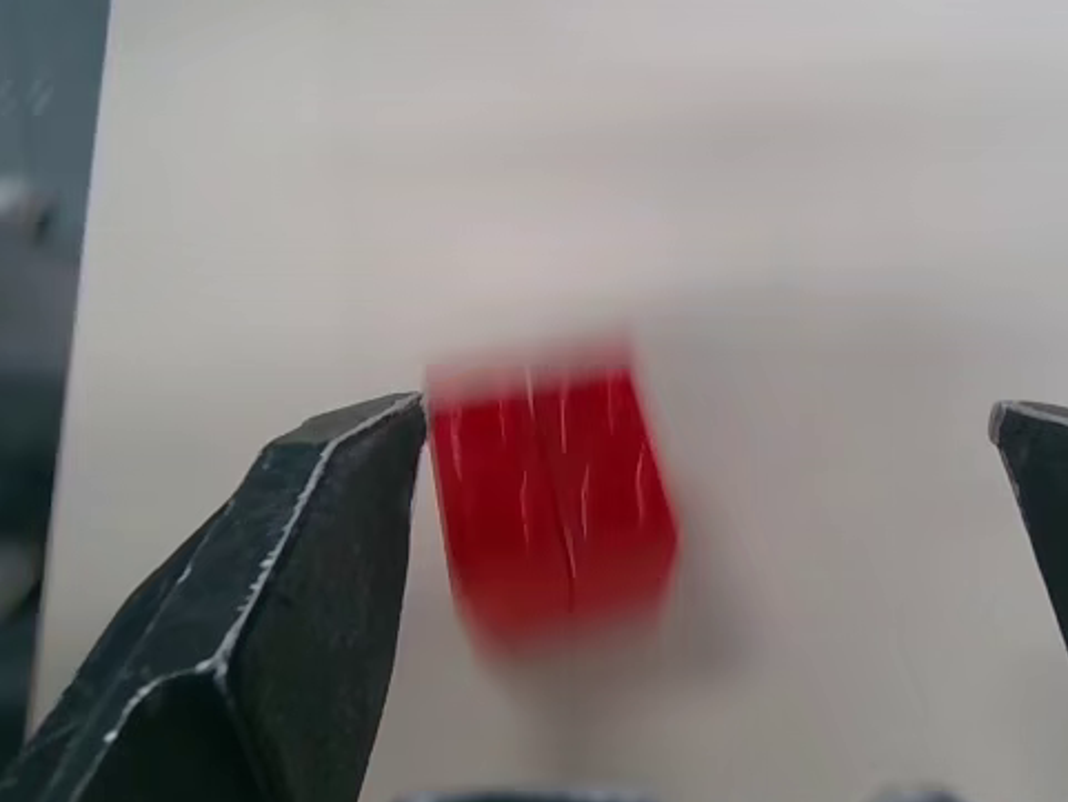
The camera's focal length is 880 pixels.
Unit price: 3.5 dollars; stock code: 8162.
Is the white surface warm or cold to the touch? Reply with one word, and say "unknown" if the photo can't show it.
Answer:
Unknown
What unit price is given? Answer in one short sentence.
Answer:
The unit price is 3.5 dollars.
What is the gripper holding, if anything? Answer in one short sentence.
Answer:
The gripper is open and isn't holding anything.
Before the grasp: does the red cube at (549, 503) fit within a 0.02 m grip aperture?
Answer:
No
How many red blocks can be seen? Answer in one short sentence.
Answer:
There is one red block.
